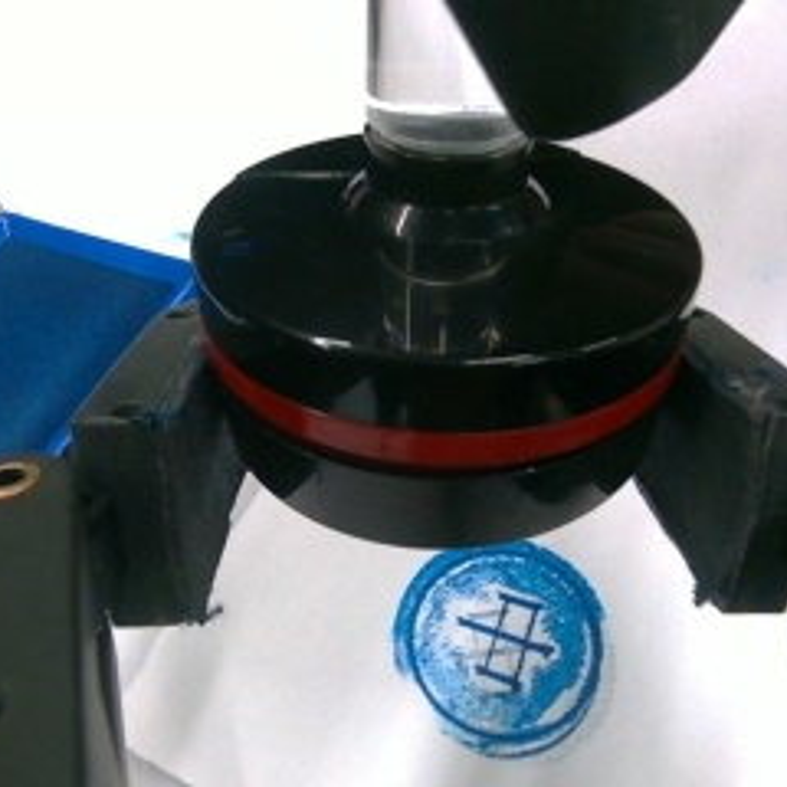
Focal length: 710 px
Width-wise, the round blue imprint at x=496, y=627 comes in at 44 mm.
